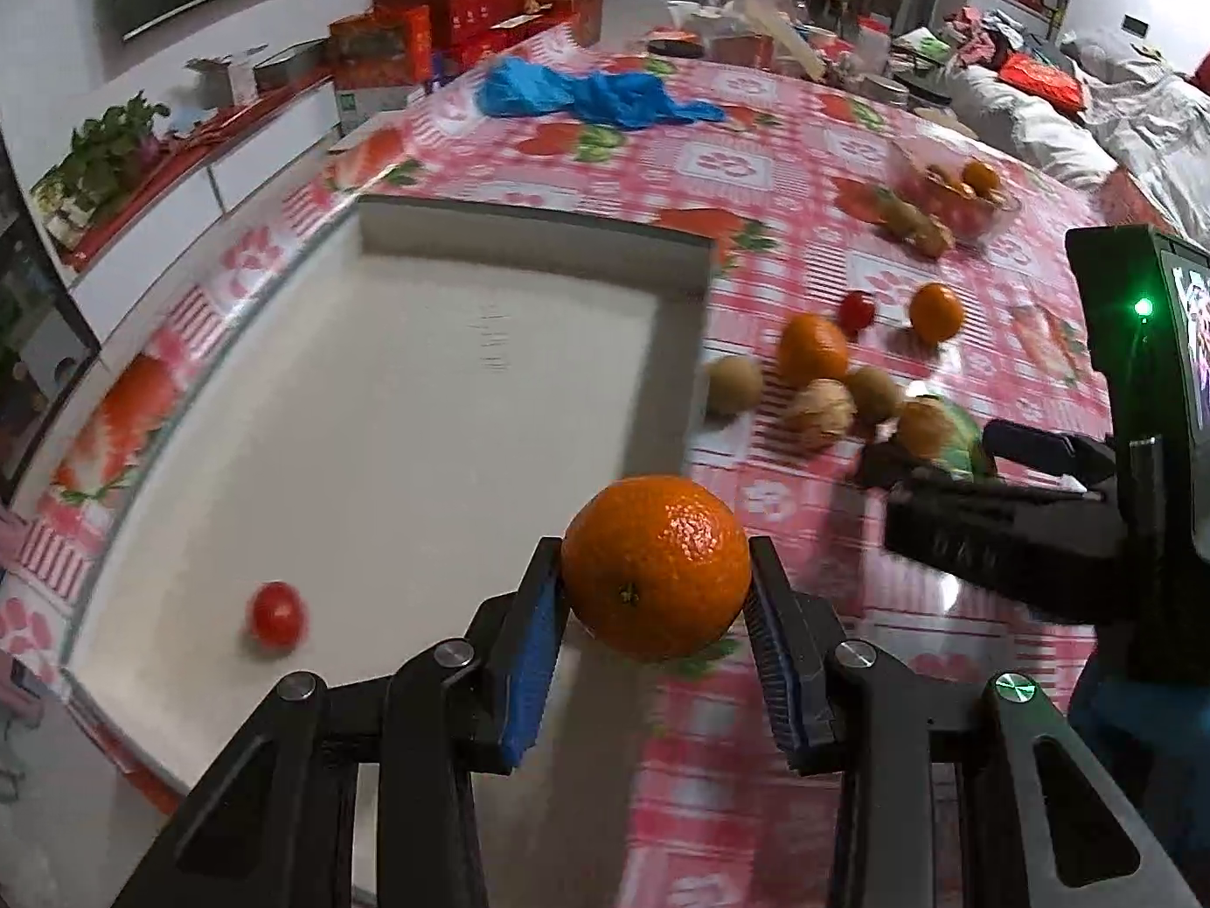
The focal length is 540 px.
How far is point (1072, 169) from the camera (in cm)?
111.5
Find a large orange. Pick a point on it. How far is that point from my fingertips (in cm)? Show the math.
Where the fingertips would meet: pixel (654, 554), depth ≈ 13.1 cm
Large orange: pixel (657, 570), depth ≈ 9.5 cm
Ahead = object depth - fingertip depth = 9.5 - 13.1 = -3.6 cm
Right of the fingertips ≈ 0.1 cm
Down from the fingertips ≈ -0.6 cm
Straight-line distance = √(ahead² + right² + down²) = √((-3.6)² + 0.1² + (-0.6)²) = 3.7 cm
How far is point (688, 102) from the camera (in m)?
0.475
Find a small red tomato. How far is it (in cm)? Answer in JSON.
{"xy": [279, 610], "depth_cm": 13.7}
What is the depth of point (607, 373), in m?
0.239
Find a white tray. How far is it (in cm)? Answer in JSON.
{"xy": [454, 373], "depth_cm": 23.0}
